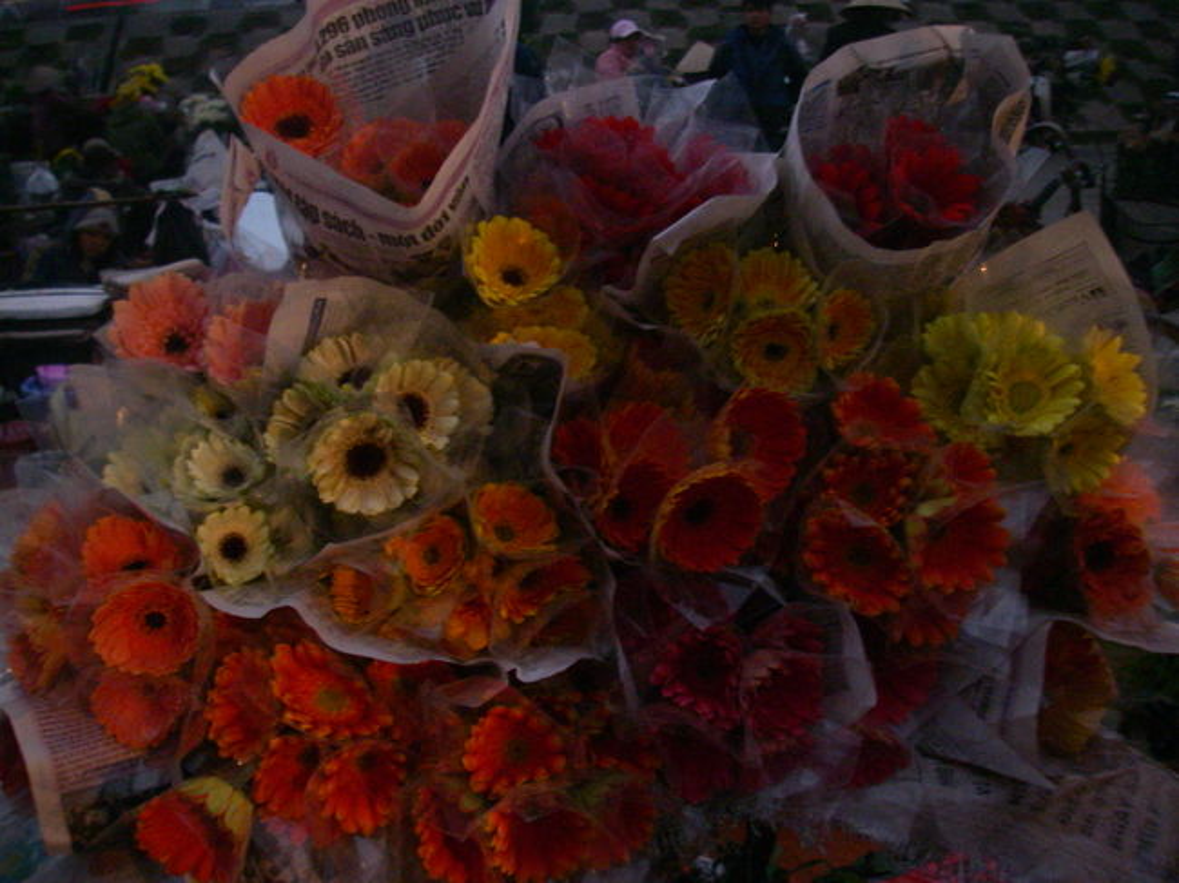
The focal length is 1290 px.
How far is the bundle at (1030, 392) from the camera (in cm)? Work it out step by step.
Opposite edges: (910, 390), (1150, 390)
True size ≈ 20.4 cm
Apparent size = 1150 − 910 = 240 px
Depth = focal length × true size / apparent size = 1290 × 20.4 / 240 = 109.6 cm
